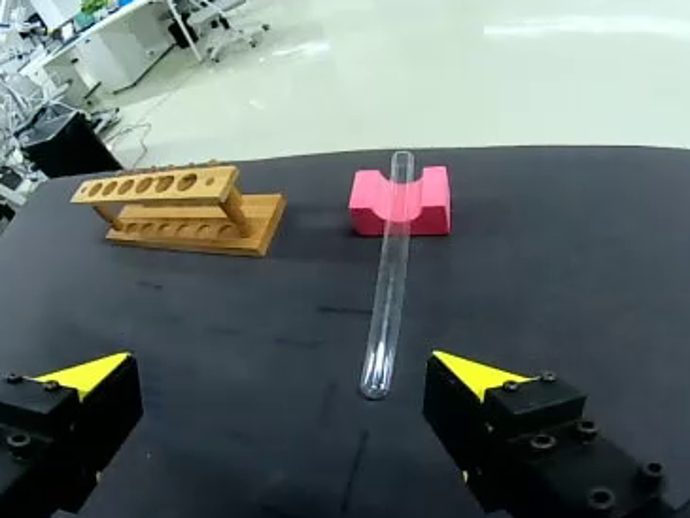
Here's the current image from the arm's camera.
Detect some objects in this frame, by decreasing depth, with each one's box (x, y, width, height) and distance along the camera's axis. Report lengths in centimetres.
- wooden test tube rack: [72, 164, 213, 93]; 36.9 cm
- pink holder block: [350, 166, 100, 70]; 29.6 cm

